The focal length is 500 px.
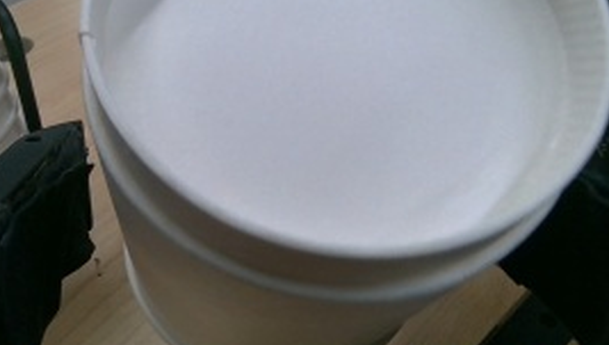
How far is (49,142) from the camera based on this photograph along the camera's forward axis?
0.270 ft

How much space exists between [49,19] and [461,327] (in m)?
0.445

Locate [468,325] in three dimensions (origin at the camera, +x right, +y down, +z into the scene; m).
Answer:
(0.071, 0.068, 0.237)

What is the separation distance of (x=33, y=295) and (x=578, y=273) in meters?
0.087

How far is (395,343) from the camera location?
0.228 m

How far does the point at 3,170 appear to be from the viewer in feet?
0.242

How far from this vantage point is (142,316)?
0.227 meters

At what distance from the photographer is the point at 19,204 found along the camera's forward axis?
6.9 centimetres

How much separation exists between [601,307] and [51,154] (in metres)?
0.092

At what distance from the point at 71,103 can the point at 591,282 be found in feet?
1.146

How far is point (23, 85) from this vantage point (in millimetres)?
191

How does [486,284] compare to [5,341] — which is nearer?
[5,341]

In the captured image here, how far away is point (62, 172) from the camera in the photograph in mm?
80

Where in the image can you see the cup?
(345,108)

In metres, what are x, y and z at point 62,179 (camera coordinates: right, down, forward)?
(-0.041, 0.001, 0.079)

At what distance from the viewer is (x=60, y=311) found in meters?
0.225
